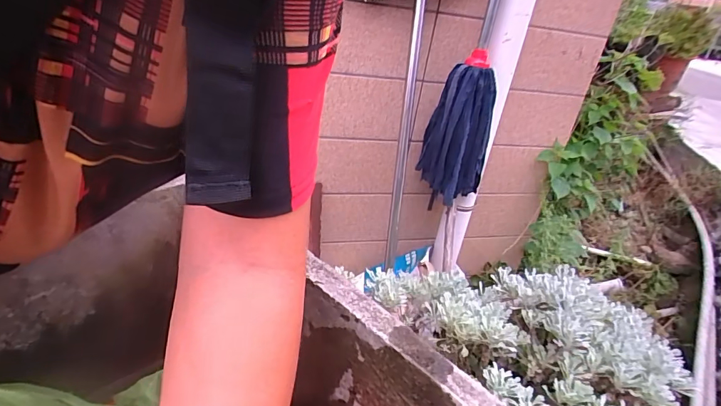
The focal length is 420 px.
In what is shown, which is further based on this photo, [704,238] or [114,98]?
[704,238]

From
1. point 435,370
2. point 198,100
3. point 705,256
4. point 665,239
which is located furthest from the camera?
point 665,239

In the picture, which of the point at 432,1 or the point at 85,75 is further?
the point at 432,1

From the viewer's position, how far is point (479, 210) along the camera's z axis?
1.34m

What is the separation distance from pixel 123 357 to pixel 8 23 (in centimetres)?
40.6

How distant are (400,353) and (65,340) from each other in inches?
13.60

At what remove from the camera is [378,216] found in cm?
122.2

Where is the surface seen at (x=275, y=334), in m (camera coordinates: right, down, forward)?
(-0.050, 0.077, 0.245)

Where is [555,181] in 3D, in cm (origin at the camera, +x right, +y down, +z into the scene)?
(57.8, -6.4, 125.0)

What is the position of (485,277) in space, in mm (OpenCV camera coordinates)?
(414, 247, 1396)

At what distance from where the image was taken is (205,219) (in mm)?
255

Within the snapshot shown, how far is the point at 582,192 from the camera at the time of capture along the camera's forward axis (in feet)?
4.36

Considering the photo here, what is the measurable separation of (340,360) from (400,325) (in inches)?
2.42

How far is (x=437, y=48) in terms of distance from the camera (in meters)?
1.01

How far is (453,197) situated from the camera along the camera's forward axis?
106.9cm

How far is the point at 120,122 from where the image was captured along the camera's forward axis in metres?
0.22

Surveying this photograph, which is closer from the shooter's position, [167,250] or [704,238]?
[167,250]

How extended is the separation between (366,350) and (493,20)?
32.24 inches

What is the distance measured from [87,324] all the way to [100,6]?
0.37 m

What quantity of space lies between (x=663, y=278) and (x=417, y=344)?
83.73 inches

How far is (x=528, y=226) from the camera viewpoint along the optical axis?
1364 mm

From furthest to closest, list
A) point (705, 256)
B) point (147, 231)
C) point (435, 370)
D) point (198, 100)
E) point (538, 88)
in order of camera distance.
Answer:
point (705, 256) > point (538, 88) > point (147, 231) > point (435, 370) > point (198, 100)

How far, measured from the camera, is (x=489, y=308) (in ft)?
2.46
